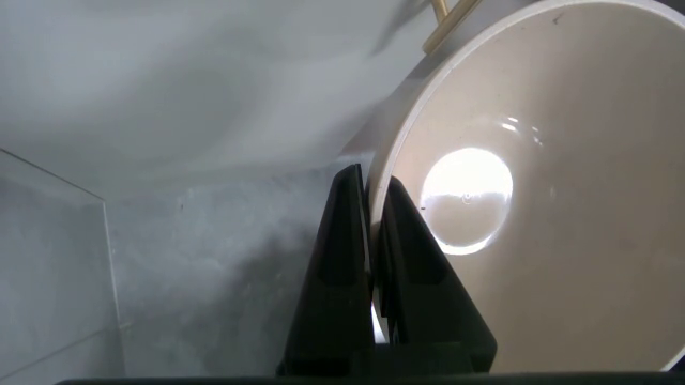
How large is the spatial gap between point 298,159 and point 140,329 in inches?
17.49

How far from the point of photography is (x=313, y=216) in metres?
0.808

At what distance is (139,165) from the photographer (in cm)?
46.2

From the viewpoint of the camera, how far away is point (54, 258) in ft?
1.517

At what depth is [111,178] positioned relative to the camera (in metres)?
0.487

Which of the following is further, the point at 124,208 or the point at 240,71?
the point at 124,208

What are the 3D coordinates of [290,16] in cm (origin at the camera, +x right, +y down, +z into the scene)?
(-3.5, -12.9, 24.8)

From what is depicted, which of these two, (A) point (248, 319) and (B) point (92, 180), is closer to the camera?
(B) point (92, 180)

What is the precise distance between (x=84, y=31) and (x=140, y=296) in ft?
1.933

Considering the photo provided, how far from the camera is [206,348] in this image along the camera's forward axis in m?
0.697

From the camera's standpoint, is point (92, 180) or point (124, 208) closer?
point (92, 180)

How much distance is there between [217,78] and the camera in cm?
30.4

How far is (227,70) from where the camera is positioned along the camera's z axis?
0.966 ft

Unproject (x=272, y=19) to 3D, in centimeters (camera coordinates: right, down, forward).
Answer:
(-4.7, -12.5, 24.6)

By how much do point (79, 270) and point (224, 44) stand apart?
47.0 centimetres

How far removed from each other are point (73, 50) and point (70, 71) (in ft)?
0.087

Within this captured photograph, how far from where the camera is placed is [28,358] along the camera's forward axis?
0.385m

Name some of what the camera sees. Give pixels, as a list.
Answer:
- larger bowl [557, 193]
